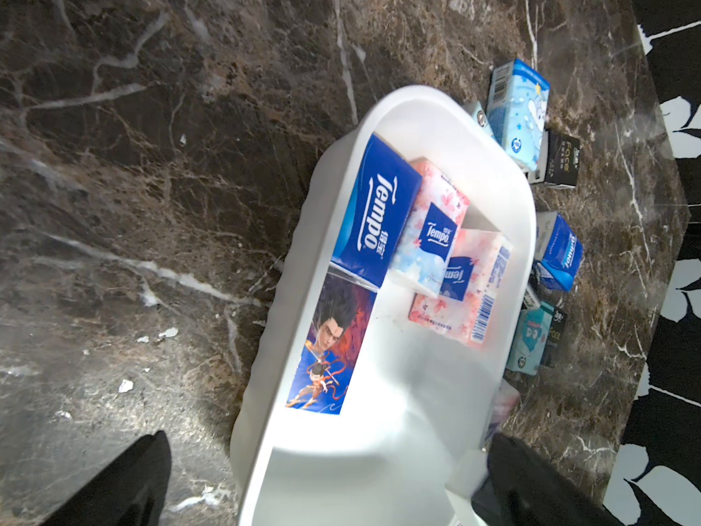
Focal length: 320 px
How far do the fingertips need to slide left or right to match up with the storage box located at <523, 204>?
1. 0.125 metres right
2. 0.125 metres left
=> 1
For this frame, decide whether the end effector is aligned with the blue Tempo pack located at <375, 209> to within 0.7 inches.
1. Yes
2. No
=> 2
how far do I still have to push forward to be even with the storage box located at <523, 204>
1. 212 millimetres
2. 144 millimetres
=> 2
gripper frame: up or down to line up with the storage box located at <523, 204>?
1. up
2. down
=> 1
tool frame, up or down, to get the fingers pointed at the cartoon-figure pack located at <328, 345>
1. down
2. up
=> 1
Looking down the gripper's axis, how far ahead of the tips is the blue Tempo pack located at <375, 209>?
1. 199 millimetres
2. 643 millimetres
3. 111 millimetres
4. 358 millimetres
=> 3
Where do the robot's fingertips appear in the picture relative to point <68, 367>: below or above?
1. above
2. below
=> 2
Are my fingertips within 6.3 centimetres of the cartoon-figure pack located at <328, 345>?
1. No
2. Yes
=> 1
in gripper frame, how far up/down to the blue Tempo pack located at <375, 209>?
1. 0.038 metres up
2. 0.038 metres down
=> 1
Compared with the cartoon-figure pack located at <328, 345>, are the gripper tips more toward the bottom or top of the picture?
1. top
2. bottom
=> 2
